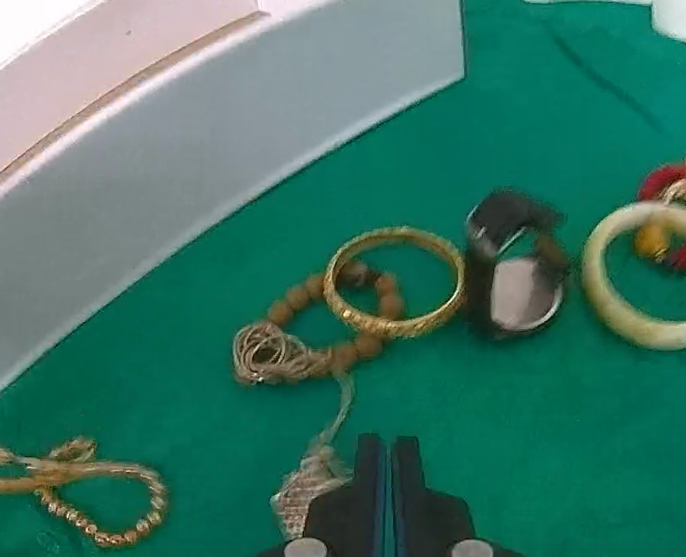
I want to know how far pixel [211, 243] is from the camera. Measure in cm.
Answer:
Roughly 28.3 cm.
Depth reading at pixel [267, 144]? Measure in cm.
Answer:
Roughly 29.6 cm.
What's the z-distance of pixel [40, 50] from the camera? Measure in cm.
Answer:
Roughly 39.4 cm.
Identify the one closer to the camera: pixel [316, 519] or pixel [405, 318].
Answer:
Pixel [316, 519].
